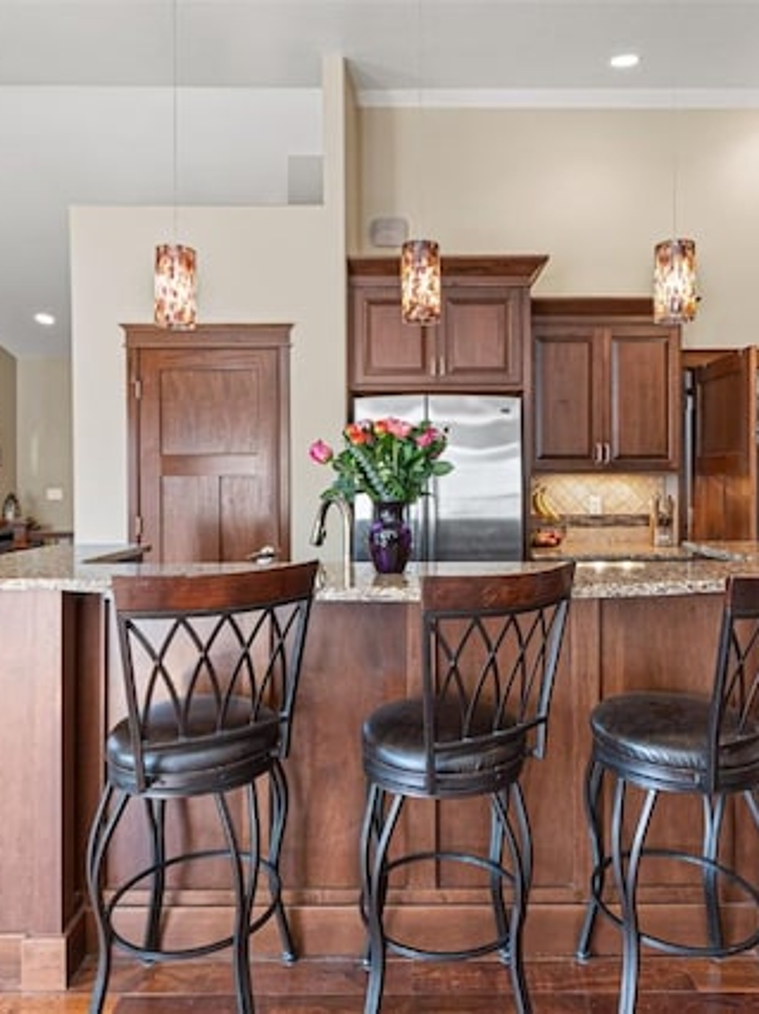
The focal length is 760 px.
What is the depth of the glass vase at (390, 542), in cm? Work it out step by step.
Opposite edges: (390, 501), (390, 574)
Physical size ≈ 22.1 cm
Size in the image = 574 - 501 = 73 px
Distance from the camera = focal length · physical size / size in the image = 760 · 22.1 / 73 = 230.1 cm
